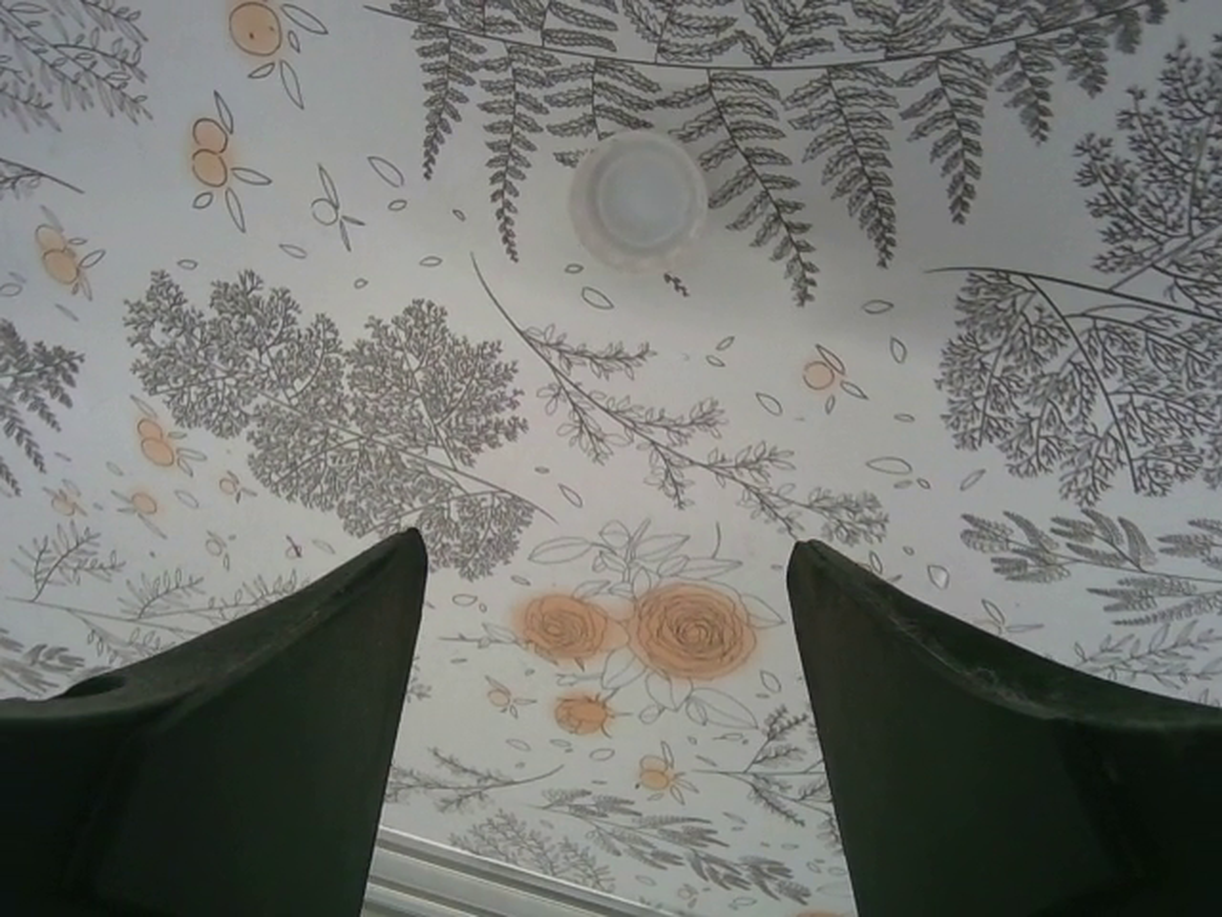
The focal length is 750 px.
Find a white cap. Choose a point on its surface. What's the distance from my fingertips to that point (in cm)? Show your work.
Where the fingertips would meet: pixel (605, 552), depth ~ 14.9 cm
White cap: pixel (638, 199), depth ~ 17.0 cm
Ahead = object depth - fingertip depth = 17.0 - 14.9 = 2.1 cm
Right of the fingertips ~ 0.7 cm
Down from the fingertips ~ -7.7 cm
Distance = sqrt(ahead**2 + right**2 + down**2) = sqrt(2.1**2 + 0.7**2 + (-7.7)**2) = 8.0 cm
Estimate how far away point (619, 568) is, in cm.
22.8
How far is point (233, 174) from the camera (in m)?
0.190
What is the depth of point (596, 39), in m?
0.161
